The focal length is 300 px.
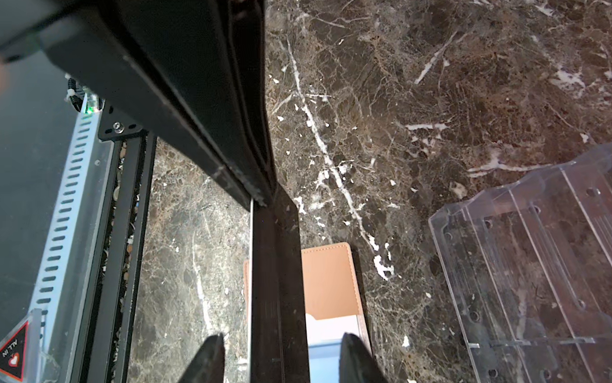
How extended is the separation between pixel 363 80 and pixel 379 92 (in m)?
0.02

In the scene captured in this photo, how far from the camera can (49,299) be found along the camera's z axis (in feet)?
1.01

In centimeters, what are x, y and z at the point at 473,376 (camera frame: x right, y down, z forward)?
(12.7, 13.1, 24.9)

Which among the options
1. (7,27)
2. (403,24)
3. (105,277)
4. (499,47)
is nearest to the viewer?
(7,27)

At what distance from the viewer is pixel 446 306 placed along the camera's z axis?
0.27m

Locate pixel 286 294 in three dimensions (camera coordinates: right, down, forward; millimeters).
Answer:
(-8, 38, 122)

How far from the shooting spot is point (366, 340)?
0.26m

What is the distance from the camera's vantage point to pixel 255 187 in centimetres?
10.7

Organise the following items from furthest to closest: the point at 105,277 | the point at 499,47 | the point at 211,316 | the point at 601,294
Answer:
the point at 499,47, the point at 105,277, the point at 211,316, the point at 601,294

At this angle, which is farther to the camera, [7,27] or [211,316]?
[211,316]

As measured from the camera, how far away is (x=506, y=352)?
25.2cm

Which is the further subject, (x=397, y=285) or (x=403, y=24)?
(x=403, y=24)

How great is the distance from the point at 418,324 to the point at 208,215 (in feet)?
0.73

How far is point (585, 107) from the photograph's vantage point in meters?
0.31

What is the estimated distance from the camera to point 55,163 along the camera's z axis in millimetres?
372

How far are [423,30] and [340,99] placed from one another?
0.434ft

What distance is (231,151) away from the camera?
9.2cm

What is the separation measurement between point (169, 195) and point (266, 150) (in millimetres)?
267

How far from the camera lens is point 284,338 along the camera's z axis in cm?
11.3

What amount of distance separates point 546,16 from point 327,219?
12.91 inches

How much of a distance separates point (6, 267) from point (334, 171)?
0.40 m

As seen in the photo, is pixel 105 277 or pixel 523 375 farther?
pixel 105 277

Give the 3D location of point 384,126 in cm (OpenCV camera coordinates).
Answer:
(8.4, -6.6, 33.2)
